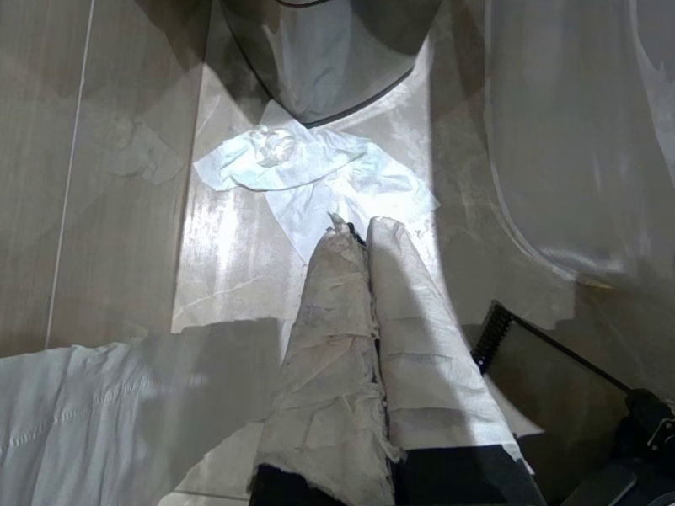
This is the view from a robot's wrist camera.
Query: how far away is point 517,391 from the camera in this shot
Report lengths in metres.
Result: 0.645
Query: Find the depth of point 455,40. Report lengths in metres.
Result: 0.676
Query: At what distance from the camera does point 183,11 appear? Report lengths in metres.
Result: 0.555
Query: between point 649,463 and point 590,318 which is further from camera
Result: point 590,318
